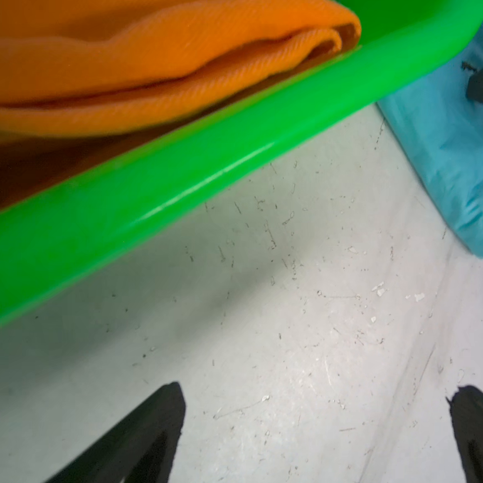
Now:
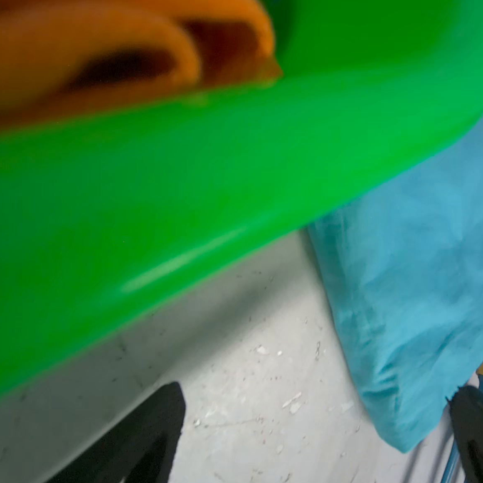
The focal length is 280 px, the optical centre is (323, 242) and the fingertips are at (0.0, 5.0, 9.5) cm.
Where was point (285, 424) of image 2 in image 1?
[375, 302]
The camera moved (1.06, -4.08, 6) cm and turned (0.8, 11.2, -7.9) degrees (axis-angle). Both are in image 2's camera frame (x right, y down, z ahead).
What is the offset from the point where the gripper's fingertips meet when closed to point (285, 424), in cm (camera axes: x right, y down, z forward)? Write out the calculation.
Match in image 1: (375, 302)
Lens distortion: small
Corrected for the turn = (375, 302) rotated by (-0.8, -11.2, 7.9) degrees = (311, 308)
Shift in y = 308 - 424 = -116 px
Pixels from centre = 308 - 242 = 66 px
Depth = (focal length × move down - pixels from centre × move ahead) / shift = (280 × (-4.08) - 66 × 6) / (-116) = (-1142.4 - 396) / (-116) = -1538.4 / (-116) = 13.3 cm
Right of the camera ≈ -1.8 cm
Down from the camera ≈ 8.1 cm
From the fingertips = (right, down, depth) - fingertips = (-1.8, 8.1, 13.3) - (0.0, 5.0, 9.5) = (-1.8, 3.1, 3.8) cm
Between the fingers? no
